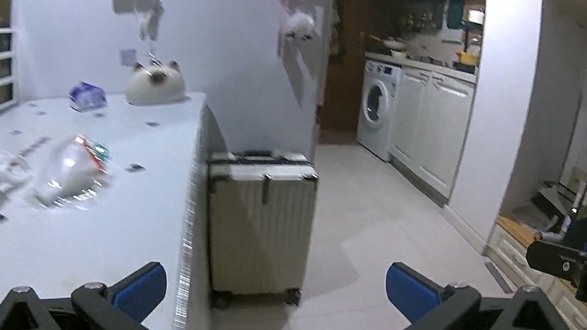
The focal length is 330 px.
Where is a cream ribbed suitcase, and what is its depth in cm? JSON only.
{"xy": [261, 228], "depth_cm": 108.7}
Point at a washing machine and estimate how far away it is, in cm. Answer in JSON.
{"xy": [377, 110], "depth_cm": 280.0}
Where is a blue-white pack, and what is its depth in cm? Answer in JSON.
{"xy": [87, 97], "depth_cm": 80.4}
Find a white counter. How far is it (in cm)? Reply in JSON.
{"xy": [54, 242], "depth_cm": 28.9}
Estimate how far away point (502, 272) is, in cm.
142.4
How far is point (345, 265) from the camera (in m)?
1.500
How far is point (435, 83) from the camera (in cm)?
200.5
